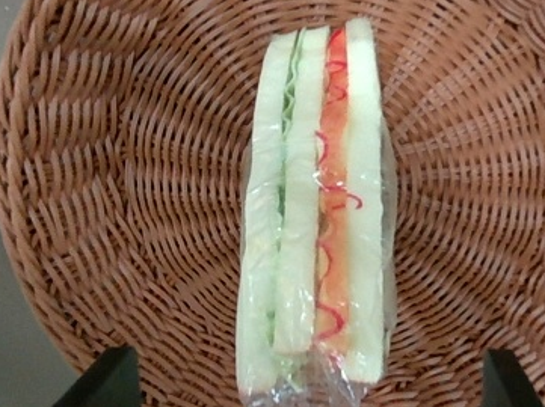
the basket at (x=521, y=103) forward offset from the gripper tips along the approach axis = 12.1 cm
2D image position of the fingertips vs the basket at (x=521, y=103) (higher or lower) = lower
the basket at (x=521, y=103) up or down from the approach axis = up
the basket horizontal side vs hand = right
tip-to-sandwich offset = left 0.3 cm, then up 3.1 cm, then forward 4.7 cm
